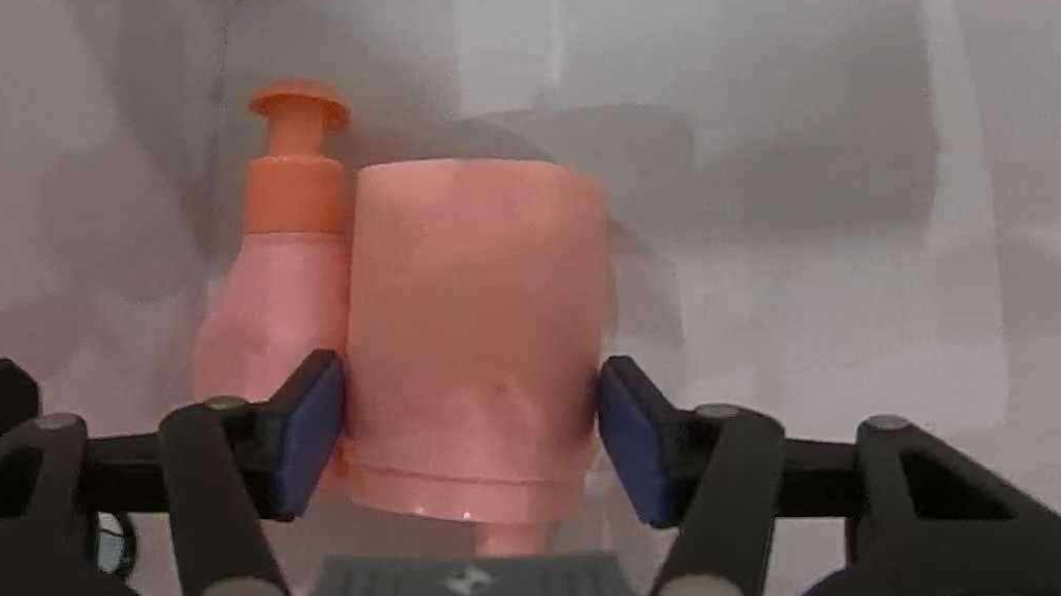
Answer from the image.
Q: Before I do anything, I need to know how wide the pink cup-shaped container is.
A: 0.045 meters.
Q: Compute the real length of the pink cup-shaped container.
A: 0.064 meters.
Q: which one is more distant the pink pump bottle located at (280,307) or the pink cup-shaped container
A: The pink pump bottle.
